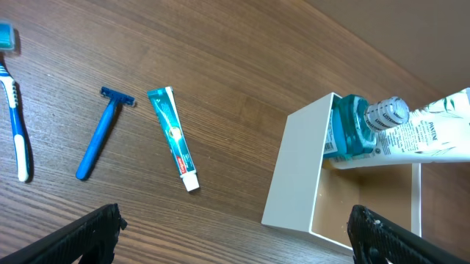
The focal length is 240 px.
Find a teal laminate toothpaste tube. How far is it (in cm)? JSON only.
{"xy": [160, 95], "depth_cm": 31.9}
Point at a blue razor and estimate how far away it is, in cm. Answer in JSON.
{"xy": [120, 98], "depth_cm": 29.6}
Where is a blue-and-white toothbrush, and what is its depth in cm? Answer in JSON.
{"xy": [12, 94], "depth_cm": 25.3}
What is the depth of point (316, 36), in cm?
49.6
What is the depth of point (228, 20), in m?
0.413
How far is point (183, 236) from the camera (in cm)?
29.5
